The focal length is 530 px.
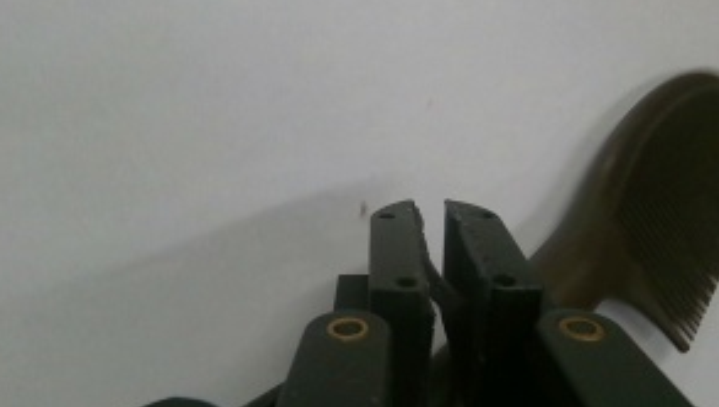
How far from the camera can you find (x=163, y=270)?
0.108 meters

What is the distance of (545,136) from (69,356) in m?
0.134

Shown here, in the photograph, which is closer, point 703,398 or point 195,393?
point 195,393

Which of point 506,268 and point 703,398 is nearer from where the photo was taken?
point 506,268

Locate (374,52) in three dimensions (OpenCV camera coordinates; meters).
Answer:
(0.004, -0.041, 0.146)

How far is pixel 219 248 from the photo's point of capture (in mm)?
113

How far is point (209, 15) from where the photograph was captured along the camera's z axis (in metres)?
0.133

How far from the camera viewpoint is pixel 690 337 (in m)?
0.143

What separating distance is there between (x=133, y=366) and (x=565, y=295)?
94mm

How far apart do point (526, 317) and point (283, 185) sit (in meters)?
0.067

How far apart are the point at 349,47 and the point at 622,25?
108mm

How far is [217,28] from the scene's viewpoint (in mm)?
132

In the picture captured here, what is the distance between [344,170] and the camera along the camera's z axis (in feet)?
0.428

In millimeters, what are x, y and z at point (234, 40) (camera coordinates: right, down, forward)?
(-30, -40, 133)

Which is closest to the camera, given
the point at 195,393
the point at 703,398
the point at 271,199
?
the point at 195,393

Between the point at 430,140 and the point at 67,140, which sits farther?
the point at 430,140

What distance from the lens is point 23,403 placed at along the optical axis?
9.1cm

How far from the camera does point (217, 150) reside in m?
0.121

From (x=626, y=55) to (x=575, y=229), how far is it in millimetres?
79

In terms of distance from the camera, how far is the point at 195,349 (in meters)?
0.105

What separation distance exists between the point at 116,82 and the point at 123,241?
3.6cm

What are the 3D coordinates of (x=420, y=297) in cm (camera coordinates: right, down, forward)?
(0.9, 1.3, 7.4)

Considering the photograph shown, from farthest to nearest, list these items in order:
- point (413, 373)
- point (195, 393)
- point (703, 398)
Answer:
point (703, 398) → point (195, 393) → point (413, 373)
